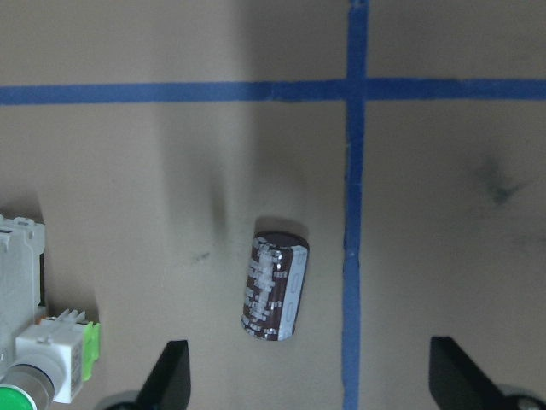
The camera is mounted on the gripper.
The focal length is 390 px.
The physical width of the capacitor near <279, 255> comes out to 29 millimetres.
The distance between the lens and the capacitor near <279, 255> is 196 millimetres.
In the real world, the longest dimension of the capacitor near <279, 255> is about 56 millimetres.
